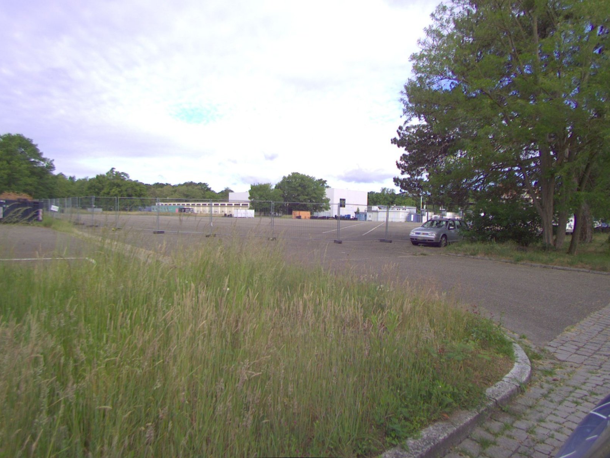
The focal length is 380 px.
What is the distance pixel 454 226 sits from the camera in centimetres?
1964

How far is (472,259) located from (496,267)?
233 centimetres

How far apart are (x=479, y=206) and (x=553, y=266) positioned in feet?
13.7

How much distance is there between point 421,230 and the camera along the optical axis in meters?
19.5

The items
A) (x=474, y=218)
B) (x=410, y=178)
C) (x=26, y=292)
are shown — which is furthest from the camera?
(x=410, y=178)

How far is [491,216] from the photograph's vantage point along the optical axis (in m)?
17.4

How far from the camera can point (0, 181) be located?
5865cm

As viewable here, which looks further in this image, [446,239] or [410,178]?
[410,178]

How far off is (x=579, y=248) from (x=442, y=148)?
32.3 feet

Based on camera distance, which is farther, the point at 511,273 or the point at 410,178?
the point at 410,178

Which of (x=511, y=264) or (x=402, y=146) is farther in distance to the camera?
(x=402, y=146)

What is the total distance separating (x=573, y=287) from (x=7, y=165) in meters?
76.8

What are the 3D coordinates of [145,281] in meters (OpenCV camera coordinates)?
(-2.11, 0.68, 5.00)

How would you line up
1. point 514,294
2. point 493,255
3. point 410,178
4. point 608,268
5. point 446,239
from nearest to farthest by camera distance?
point 514,294 → point 608,268 → point 493,255 → point 446,239 → point 410,178

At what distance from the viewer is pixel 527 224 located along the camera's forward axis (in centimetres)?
1670

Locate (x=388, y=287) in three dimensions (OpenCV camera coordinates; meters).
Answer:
(1.78, 1.19, 8.13)

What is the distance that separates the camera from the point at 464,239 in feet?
57.8

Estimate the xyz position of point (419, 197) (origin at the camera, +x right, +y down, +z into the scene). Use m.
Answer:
(7.07, -1.90, 23.45)

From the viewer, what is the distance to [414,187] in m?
25.0

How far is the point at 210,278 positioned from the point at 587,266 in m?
12.7

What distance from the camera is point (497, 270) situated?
438 inches

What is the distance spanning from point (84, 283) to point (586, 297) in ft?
29.4

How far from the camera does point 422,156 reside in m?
22.9
